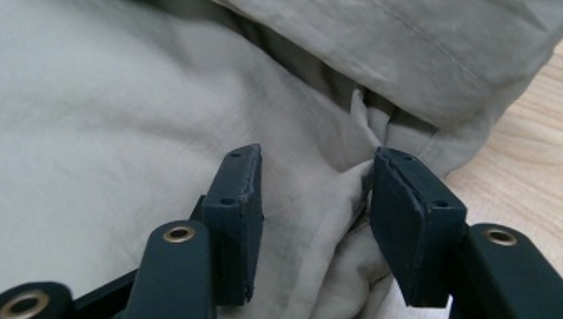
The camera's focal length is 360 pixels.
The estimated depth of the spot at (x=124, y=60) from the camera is 122 mm.
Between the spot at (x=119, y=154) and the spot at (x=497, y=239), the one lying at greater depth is the spot at (x=119, y=154).
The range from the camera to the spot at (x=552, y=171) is 122 mm.
